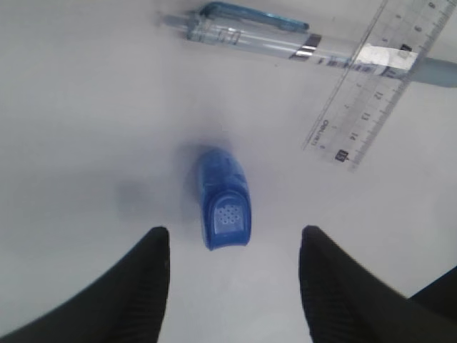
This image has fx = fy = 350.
Prompt: My fingers vs the small blue plastic pencil sharpener @ (x=223, y=207): how far apart, left to right? Use mm. Use signs: + is right.
Response: -5

Prompt: What is the depth gap between the gripper fingertips and the small blue plastic pencil sharpener @ (x=223, y=207), along the approach direction only? Use mm.
Response: 14

